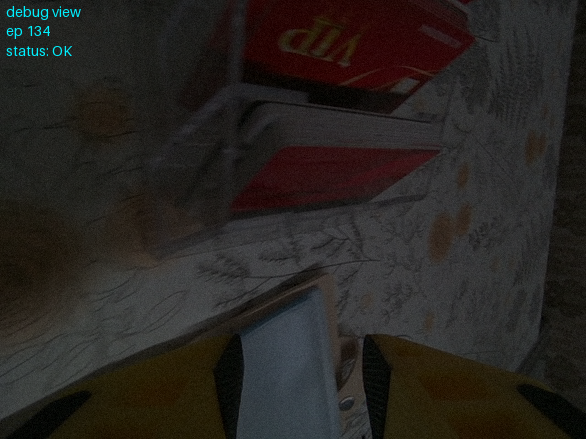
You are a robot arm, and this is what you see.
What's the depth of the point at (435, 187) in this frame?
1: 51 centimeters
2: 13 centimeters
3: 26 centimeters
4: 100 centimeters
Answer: 3
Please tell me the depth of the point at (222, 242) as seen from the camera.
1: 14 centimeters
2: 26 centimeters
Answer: 1
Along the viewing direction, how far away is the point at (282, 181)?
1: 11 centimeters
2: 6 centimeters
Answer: 1
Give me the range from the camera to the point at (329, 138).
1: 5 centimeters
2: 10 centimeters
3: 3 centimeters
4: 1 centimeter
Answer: 2
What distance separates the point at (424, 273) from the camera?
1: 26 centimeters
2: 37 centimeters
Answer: 1
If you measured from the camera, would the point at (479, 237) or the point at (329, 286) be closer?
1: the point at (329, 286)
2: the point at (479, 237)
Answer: 1
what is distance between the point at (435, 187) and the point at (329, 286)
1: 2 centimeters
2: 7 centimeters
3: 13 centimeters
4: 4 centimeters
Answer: 3
